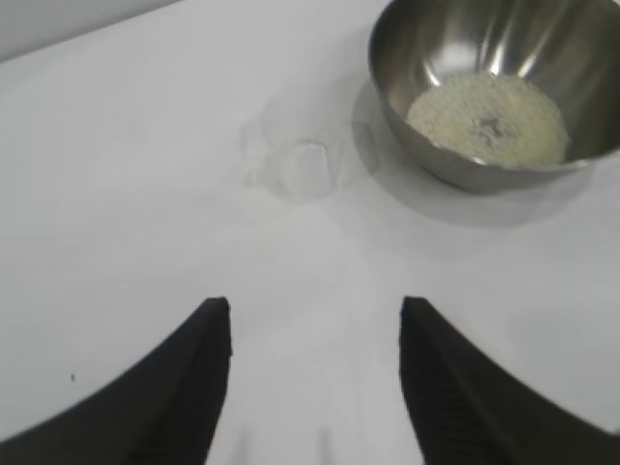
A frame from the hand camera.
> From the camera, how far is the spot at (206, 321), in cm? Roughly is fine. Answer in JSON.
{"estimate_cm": 10}
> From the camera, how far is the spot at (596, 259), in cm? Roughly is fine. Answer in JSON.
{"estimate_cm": 39}
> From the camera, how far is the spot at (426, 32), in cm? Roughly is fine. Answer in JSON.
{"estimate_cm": 46}
